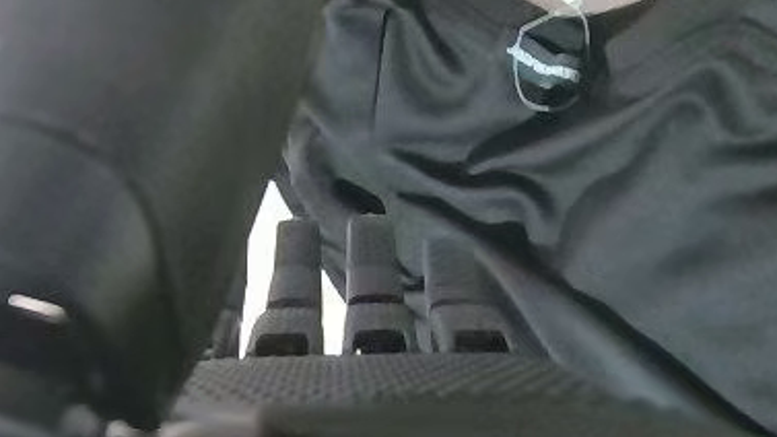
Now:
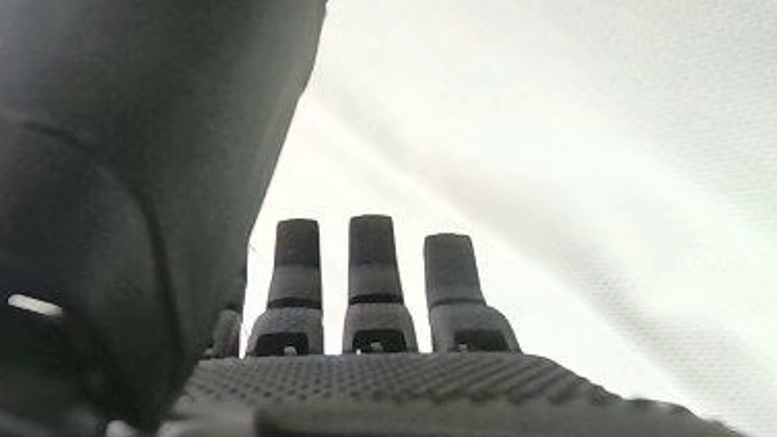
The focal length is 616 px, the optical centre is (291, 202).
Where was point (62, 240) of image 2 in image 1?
on the gripper
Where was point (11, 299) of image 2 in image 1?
on the gripper
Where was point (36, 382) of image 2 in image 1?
on the gripper
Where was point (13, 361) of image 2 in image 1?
on the gripper
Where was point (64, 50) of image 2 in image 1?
on the gripper
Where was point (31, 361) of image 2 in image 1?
on the gripper
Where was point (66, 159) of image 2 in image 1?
on the gripper
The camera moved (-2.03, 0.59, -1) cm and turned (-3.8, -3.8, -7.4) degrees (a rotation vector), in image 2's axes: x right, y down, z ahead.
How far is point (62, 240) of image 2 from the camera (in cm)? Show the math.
In image 1: it moves with the camera, so can't triangulate
Estimated depth ~ 4.9 cm
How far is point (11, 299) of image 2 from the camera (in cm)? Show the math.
In image 1: it moves with the camera, so can't triangulate
Estimated depth ~ 5.0 cm
